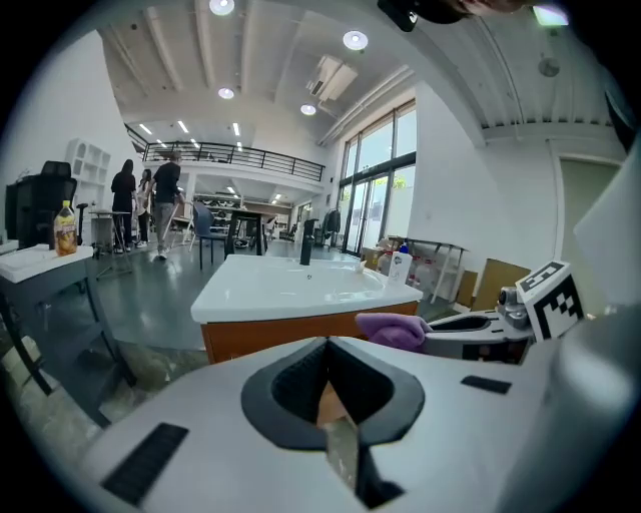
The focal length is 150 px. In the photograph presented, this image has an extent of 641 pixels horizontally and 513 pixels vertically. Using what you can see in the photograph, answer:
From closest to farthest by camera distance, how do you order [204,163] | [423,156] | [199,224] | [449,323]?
[449,323] → [199,224] → [423,156] → [204,163]

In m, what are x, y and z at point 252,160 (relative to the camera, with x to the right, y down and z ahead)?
(-2.770, -3.941, 5.075)

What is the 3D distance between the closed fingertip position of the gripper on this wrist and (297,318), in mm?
172

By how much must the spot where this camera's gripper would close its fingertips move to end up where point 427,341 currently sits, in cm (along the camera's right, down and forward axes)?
(11.3, 4.1, 3.2)

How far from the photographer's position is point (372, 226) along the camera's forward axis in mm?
3928

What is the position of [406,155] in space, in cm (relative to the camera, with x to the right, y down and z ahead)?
(187.0, -232.9, 273.7)

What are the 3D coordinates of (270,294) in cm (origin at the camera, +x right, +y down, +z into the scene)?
(-10.5, 7.0, 29.4)

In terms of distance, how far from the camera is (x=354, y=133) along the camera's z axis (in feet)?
14.34

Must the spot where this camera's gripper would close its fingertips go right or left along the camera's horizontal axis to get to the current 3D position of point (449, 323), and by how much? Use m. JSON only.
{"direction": "right", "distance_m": 0.164}

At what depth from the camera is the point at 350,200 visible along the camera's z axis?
4.72m

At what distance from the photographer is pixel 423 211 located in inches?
92.05

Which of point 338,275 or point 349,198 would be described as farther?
point 349,198

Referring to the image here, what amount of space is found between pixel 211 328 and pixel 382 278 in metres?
0.55

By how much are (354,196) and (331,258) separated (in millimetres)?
2315

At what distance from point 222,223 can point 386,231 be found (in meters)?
5.70

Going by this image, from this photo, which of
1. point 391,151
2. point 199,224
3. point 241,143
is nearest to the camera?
point 199,224

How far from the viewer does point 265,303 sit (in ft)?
0.83

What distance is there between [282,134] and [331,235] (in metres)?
4.73

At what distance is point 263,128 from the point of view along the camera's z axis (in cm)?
477.7

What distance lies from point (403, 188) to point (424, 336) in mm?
3763

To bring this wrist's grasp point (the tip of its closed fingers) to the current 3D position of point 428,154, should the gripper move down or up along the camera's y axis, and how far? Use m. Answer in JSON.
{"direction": "up", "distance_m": 1.976}

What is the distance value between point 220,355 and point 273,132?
738.7 centimetres

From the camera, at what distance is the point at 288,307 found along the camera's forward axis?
0.840ft

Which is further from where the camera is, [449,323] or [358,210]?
[358,210]

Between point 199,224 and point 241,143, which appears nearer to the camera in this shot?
point 199,224

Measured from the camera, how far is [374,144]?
3766 millimetres

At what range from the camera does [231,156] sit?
466.4 centimetres
